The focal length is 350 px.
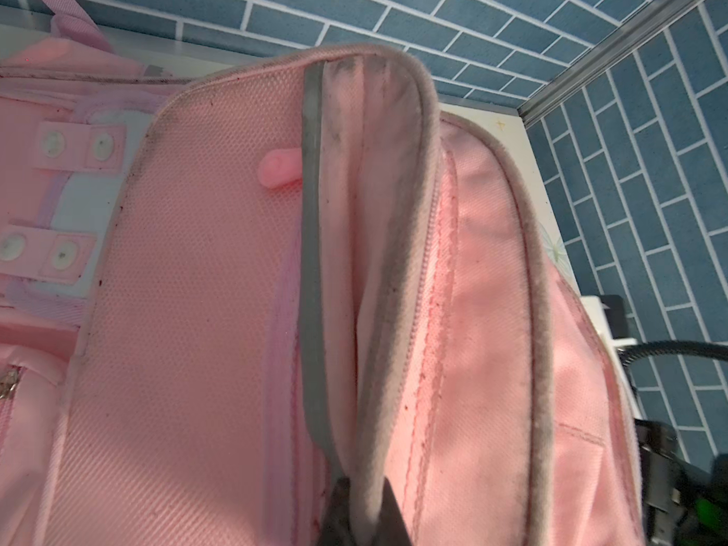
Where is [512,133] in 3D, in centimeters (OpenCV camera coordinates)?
(27.9, -24.3, 67.4)

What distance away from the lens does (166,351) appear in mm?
149

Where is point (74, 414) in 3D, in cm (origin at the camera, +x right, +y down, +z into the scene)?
(-12.3, 5.6, 14.4)

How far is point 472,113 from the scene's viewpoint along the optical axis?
621mm

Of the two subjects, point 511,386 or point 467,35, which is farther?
point 467,35

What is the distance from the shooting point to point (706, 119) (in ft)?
1.789

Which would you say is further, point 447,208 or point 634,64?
point 634,64

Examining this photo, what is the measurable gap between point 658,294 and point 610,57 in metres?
0.390

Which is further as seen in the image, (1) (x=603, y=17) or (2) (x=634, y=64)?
(2) (x=634, y=64)

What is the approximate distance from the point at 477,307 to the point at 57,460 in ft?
0.562

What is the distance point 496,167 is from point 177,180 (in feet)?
0.457

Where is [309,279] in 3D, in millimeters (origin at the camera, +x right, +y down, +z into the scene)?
(-19, 2, 117)

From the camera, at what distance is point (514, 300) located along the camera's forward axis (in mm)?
108

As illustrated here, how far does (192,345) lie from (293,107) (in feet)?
0.337

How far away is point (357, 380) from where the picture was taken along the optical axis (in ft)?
0.316

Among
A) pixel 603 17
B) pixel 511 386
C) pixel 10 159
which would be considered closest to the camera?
pixel 511 386

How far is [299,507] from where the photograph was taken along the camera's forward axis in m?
0.116

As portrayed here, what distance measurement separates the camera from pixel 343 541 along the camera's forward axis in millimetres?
67

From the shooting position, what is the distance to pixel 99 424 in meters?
0.142

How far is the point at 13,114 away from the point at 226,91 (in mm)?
189

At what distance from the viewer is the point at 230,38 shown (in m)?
0.411

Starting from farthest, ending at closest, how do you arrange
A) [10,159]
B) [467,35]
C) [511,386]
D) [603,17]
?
1. [603,17]
2. [467,35]
3. [10,159]
4. [511,386]

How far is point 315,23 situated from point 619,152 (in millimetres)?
559
